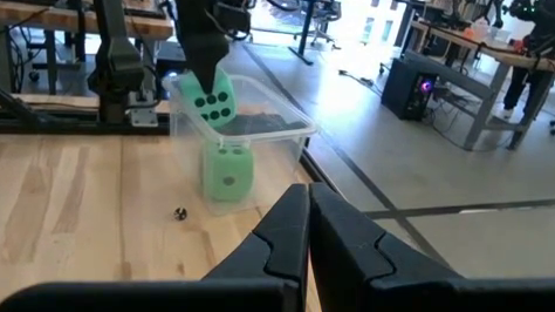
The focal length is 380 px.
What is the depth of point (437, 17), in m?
3.88
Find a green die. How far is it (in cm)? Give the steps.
Pixel: (227, 160)
Edge pixels: (203, 171), (253, 174)
Size in the image = √((253 − 203)² + (174 − 171)²) = 50 px
Real size ≈ 7.5 cm
Depth = focal length × real size ÷ size in the image = 380 × 7.5 ÷ 50 = 57.0 cm
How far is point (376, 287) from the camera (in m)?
0.06
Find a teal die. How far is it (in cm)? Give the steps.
Pixel: (214, 104)
Edge pixels: (188, 102), (233, 93)
Size in the image = √((233 − 188)² + (102 − 93)²) = 46 px
Real size ≈ 7.6 cm
Depth = focal length × real size ÷ size in the image = 380 × 7.6 ÷ 46 = 62.8 cm
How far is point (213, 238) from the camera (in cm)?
55.4
